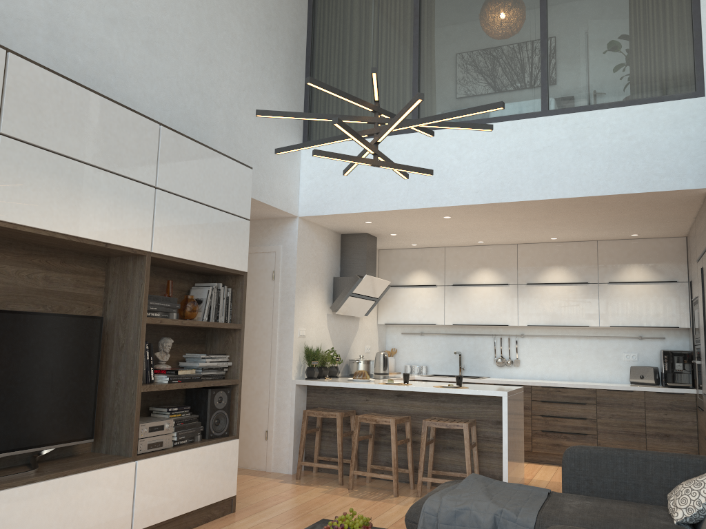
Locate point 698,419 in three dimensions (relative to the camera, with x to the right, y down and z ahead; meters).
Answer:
(3.27, 1.47, 5.78)

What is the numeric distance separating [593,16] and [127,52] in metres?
3.67

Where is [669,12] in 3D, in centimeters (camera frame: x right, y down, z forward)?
(248, -198, 480)

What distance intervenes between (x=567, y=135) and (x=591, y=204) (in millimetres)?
623

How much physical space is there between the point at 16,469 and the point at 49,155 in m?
1.56

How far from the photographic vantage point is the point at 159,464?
3.59 m

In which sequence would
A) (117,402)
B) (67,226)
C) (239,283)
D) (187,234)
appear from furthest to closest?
(239,283) > (187,234) > (117,402) > (67,226)

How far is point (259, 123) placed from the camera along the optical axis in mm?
5320

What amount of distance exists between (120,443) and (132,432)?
0.11m

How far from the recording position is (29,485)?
2.82m

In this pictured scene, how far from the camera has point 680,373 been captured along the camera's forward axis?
6.48 meters

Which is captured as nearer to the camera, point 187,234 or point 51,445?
point 51,445

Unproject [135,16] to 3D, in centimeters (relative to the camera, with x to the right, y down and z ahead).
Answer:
(-142, -162, 400)

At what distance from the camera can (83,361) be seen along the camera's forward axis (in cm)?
336

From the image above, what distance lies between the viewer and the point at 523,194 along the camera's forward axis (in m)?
5.04

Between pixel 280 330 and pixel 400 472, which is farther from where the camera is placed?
pixel 280 330

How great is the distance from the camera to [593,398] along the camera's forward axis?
628cm

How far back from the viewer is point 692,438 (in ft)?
19.3

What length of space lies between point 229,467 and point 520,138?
3450mm

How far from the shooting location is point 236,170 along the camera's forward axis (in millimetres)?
4394

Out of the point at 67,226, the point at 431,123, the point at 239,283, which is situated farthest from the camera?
the point at 239,283

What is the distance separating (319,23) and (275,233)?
2171 mm
